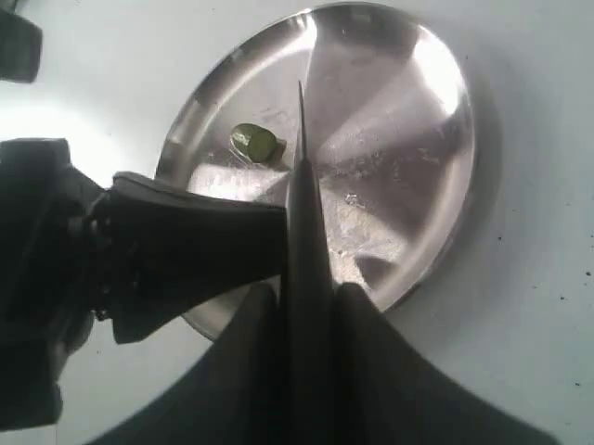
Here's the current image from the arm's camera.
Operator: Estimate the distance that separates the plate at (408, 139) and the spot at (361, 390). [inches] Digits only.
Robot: 9.3
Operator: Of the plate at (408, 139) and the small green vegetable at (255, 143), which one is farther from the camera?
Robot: small green vegetable
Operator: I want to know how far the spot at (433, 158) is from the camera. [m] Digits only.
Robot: 0.281
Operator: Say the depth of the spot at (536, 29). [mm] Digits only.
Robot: 278
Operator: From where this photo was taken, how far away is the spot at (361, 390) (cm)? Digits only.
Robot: 7.7
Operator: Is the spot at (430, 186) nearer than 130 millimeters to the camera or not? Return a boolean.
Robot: false
